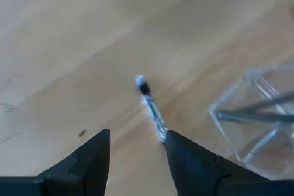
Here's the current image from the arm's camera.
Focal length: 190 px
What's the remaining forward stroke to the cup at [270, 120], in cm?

4.9 cm.

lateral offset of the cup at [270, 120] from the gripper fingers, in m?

0.113 m right.

